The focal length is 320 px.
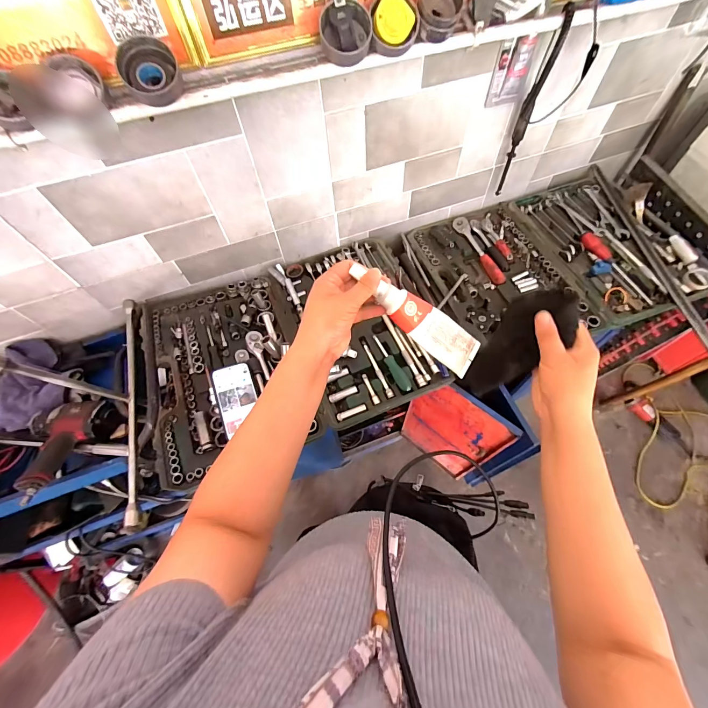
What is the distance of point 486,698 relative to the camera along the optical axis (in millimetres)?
204

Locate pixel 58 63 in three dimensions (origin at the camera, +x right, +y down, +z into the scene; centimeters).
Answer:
(-40.2, -39.5, 44.1)

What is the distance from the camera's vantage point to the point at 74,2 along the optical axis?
0.41 meters

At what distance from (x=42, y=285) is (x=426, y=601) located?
34.96 inches

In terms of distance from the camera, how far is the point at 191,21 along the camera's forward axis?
18.22 inches

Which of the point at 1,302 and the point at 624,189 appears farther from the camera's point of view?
the point at 624,189

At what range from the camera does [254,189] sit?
0.68 metres

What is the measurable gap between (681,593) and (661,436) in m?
0.56

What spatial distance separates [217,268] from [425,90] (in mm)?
603

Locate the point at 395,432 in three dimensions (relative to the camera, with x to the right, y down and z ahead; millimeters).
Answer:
(169, 318, 1315)

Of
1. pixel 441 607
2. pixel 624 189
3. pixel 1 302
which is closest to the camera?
pixel 441 607

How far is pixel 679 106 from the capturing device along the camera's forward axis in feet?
2.89

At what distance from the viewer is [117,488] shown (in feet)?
2.38

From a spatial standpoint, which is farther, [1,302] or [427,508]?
[1,302]

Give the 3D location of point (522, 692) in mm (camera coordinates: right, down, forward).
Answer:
(108, 218, 208)

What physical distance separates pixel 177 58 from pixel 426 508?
803mm

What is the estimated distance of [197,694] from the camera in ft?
0.56

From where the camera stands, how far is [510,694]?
207mm

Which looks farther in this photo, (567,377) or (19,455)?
(19,455)

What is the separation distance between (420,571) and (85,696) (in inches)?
9.21

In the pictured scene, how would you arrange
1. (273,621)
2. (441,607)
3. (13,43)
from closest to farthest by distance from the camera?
(273,621) → (441,607) → (13,43)

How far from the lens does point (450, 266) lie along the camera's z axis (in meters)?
0.86

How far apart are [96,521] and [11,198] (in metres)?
0.87
